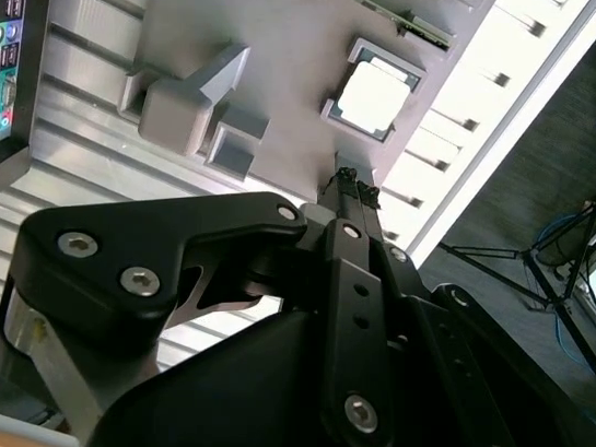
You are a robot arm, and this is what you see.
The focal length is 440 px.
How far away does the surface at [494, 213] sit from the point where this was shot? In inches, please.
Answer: 52.2
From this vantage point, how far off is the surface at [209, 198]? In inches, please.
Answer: 4.1
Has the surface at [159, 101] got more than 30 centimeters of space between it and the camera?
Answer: No.
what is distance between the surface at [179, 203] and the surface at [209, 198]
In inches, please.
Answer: 0.3
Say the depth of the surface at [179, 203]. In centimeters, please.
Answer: 9.8
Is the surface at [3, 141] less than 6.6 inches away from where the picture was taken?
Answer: No.
